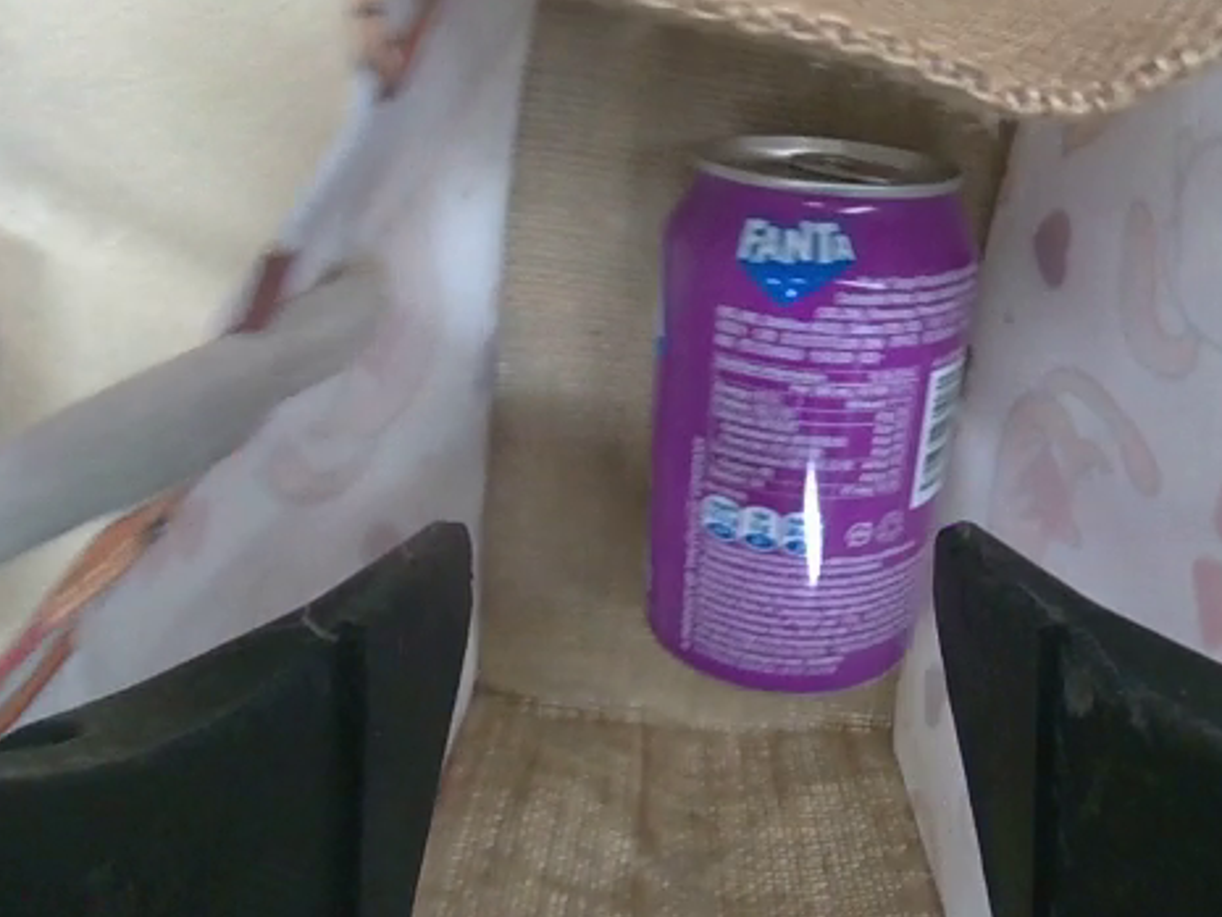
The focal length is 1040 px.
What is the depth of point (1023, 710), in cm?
10.7
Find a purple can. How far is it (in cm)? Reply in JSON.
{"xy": [818, 258], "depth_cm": 18.9}
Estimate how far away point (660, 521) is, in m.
0.226
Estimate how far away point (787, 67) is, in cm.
22.9
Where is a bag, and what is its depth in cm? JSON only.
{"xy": [679, 857], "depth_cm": 23.9}
